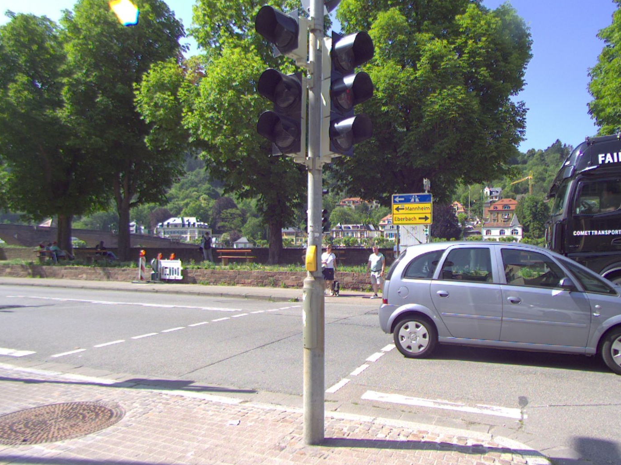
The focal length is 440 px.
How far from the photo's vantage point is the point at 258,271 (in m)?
19.0

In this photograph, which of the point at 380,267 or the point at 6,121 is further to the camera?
the point at 6,121

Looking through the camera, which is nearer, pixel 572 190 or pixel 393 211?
pixel 572 190

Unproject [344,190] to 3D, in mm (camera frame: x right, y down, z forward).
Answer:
(1774, -2028, 22476)

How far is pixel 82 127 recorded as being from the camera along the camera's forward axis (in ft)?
83.0

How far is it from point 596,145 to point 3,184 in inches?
1298

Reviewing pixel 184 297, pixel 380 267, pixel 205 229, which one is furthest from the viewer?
pixel 205 229

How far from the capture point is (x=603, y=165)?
8657 millimetres

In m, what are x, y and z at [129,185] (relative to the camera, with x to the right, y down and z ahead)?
(-11.70, -2.95, 29.79)

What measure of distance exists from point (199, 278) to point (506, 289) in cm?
1645

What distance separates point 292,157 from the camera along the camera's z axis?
332 cm

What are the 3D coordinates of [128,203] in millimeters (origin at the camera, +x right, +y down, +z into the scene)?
(-12171, -1830, 30805)

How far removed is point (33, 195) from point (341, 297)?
97.1 feet

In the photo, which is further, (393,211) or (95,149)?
(95,149)

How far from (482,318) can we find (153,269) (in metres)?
18.4

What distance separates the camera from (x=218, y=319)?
9.19m

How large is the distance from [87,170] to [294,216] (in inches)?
651

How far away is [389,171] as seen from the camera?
22.1 m

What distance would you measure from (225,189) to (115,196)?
9088 millimetres

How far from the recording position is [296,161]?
10.9ft

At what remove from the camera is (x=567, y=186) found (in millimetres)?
8928

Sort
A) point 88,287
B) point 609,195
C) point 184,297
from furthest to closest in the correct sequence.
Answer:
point 88,287
point 184,297
point 609,195

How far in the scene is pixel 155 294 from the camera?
15.0m
